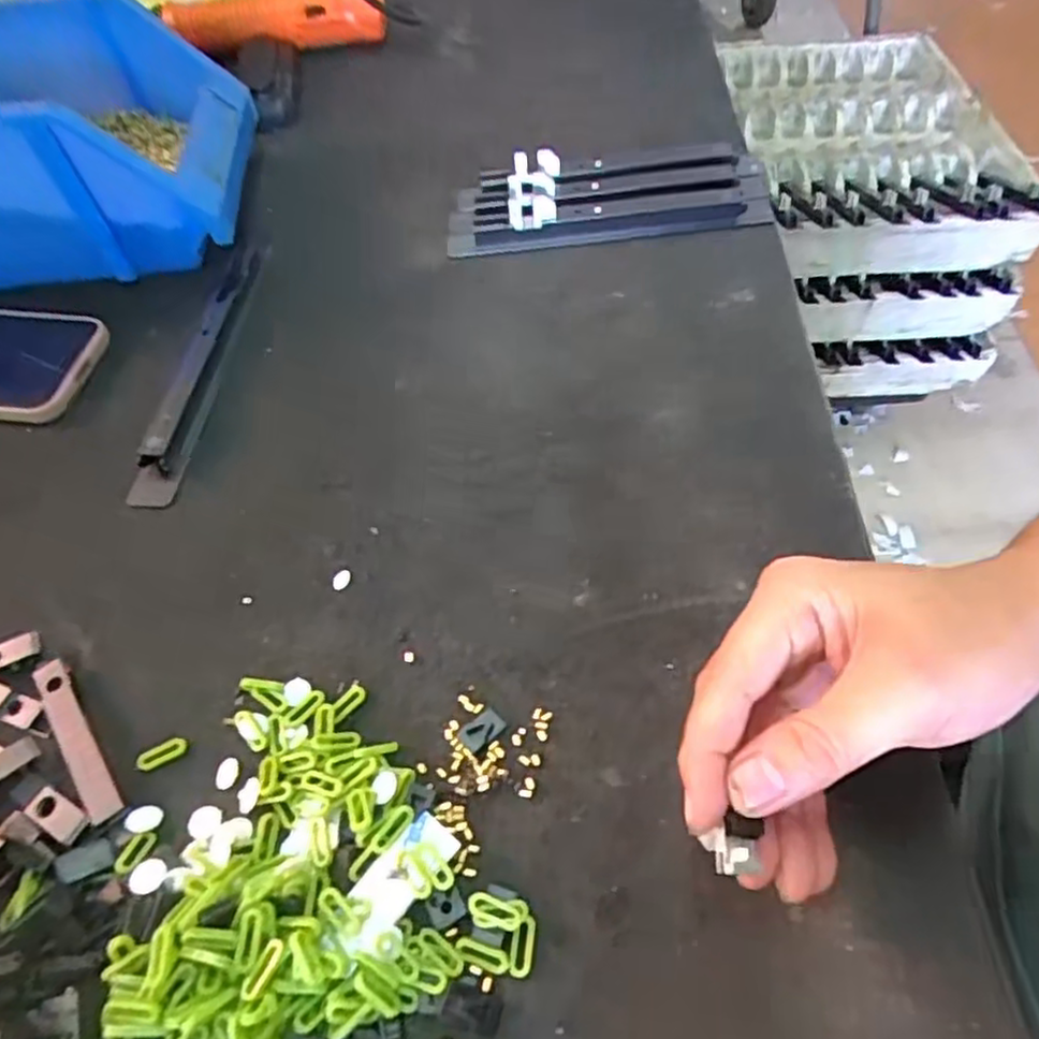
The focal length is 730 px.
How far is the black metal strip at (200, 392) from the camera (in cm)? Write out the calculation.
Edges: (247, 245), (142, 509)
Real size ~ 16.6 cm
Apparent size = sqrt((247 - 142)**2 + (509 - 245)**2) = 284 px
Distance from the camera = focal length * real size / apparent size = 730 * 16.6 / 284 = 42.7 cm
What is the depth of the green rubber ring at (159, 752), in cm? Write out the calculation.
Edges: (136, 767), (188, 742)
Real size ~ 2.5 cm
Apparent size = sqrt((188 - 136)**2 + (767 - 742)**2) = 58 px
Distance from the camera = focal length * real size / apparent size = 730 * 2.5 / 58 = 31.5 cm
